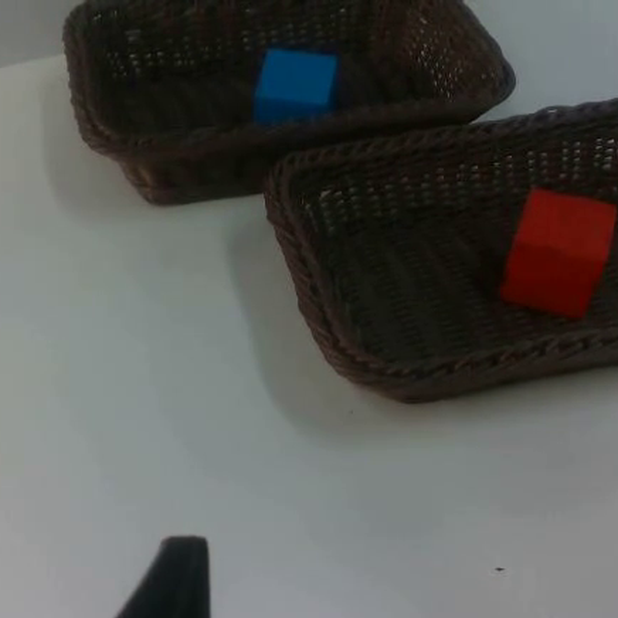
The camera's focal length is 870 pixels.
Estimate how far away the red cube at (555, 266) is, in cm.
49.7
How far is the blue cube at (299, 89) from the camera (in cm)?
58.0
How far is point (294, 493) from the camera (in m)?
0.453
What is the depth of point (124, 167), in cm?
58.6
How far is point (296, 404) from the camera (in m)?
0.491
